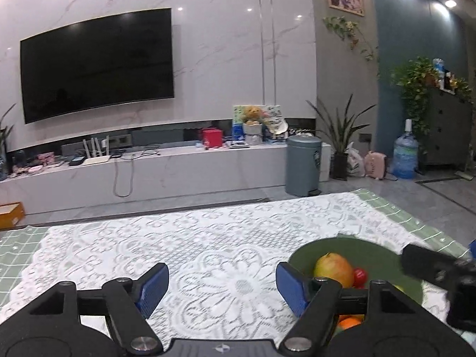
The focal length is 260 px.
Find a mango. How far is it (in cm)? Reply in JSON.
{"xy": [333, 269], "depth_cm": 34.3}
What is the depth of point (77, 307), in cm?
7.2
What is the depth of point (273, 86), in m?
1.944
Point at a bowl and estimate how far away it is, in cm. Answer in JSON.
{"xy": [379, 248], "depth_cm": 35.2}
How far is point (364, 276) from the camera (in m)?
0.357
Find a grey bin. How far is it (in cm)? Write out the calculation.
Position in the image: (303, 166)
Edge pixels: (285, 164), (320, 165)
Span in pixels = sqrt((320 - 285)^2 + (165 - 164)^2) = 35 px
Real span: about 24.9 cm
Depth = focal length * real span / span in pixels = 260 * 24.9 / 35 = 185.0 cm
